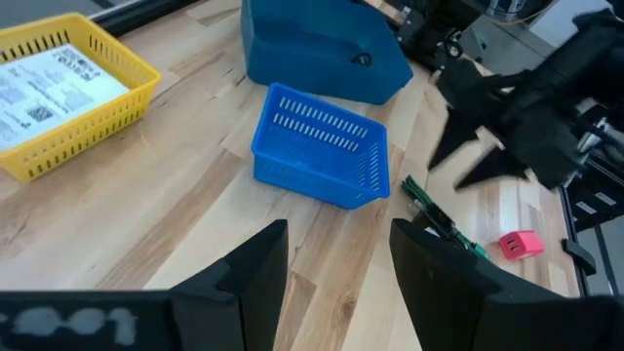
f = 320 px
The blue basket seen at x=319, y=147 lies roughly 313 mm from the fingertips.
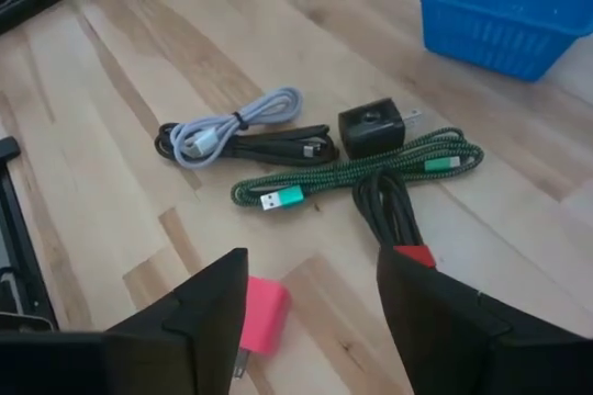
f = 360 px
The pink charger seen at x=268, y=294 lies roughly 102 mm from the fingertips.
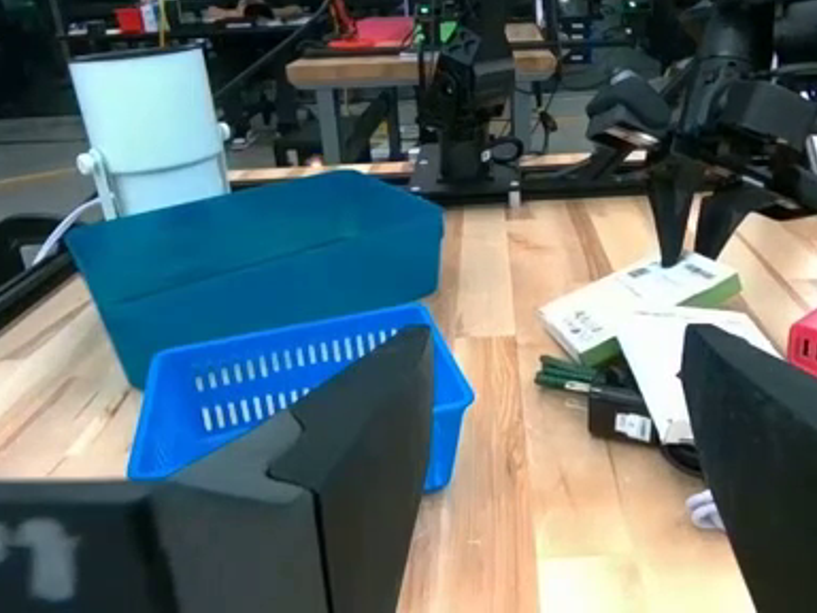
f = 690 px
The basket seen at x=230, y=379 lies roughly 333 mm from the fingertips.
